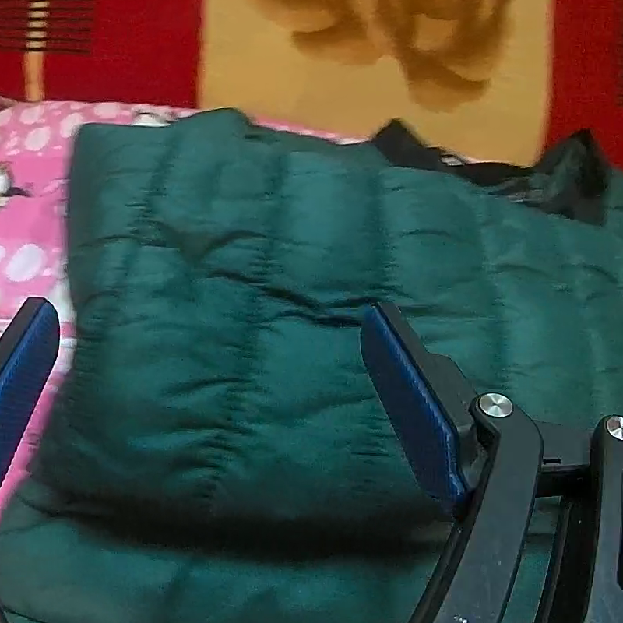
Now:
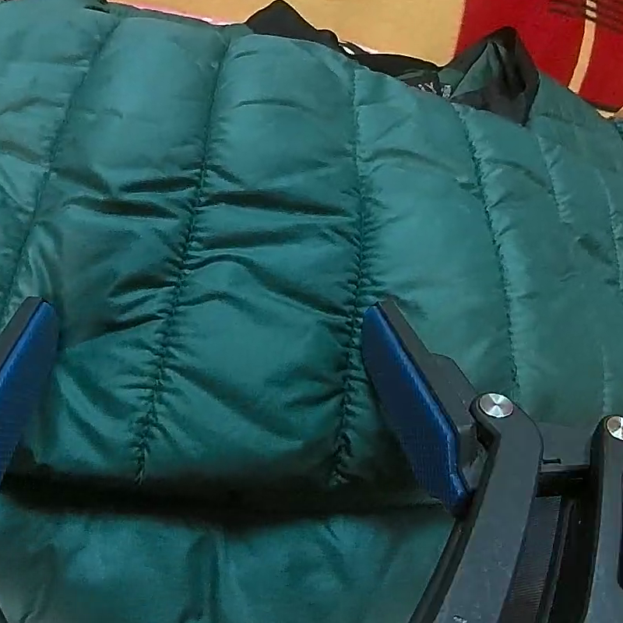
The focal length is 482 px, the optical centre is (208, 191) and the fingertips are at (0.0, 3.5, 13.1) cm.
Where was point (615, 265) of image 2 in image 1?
out of view
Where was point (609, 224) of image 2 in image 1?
out of view
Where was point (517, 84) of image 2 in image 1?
[596, 184]
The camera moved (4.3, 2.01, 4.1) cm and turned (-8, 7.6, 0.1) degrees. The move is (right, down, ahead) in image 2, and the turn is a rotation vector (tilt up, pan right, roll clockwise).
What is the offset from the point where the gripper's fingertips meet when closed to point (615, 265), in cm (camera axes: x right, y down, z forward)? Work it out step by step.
Match in image 1: out of view, so can't triangulate
Estimated depth ≈ 14.8 cm
Right of the camera ≈ 17.3 cm
Down from the camera ≈ 3.2 cm
From the fingertips = (right, down, depth) - fingertips = (17.3, 3.2, 14.8) - (0.0, 3.5, 13.1) = (17.3, -0.3, 1.7) cm
Between the fingers? no
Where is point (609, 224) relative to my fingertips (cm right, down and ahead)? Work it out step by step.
Match in image 1: out of view, so can't triangulate
Estimated depth ≈ 16.2 cm
Right of the camera ≈ 18.2 cm
Down from the camera ≈ 1.5 cm
From the fingertips = (right, down, depth) - fingertips = (18.2, 1.5, 16.2) - (0.0, 3.5, 13.1) = (18.2, -2.0, 3.1) cm
Between the fingers? no
